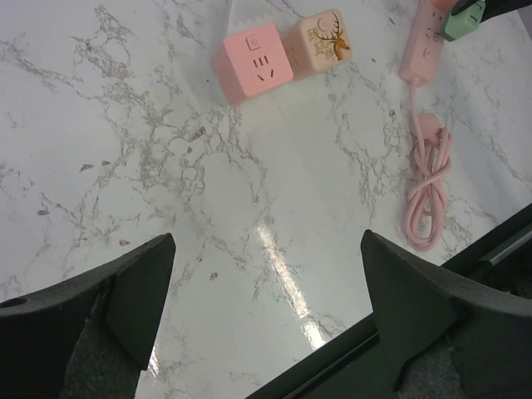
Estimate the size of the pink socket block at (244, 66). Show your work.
Actual size: about 7.5 cm
Edges: (218, 76), (284, 52)
Size in the image = sqrt((284 - 218)^2 + (76 - 52)^2) = 70 px
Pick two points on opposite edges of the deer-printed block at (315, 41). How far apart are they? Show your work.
Actual size: about 5.5 cm
Edges: (307, 17), (325, 69)
Size in the image = sqrt((325 - 307)^2 + (69 - 17)^2) = 55 px
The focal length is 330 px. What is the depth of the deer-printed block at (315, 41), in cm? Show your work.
Distance from the camera = focal length * actual size / size in the image = 330 * 5.5 / 55 = 33.0 cm
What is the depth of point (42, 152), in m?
0.341
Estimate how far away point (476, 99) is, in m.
0.527
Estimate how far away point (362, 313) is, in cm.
41.9
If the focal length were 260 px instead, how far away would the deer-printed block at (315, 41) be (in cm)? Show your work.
Distance from the camera = focal length * actual size / size in the image = 260 * 5.5 / 55 = 26.0 cm
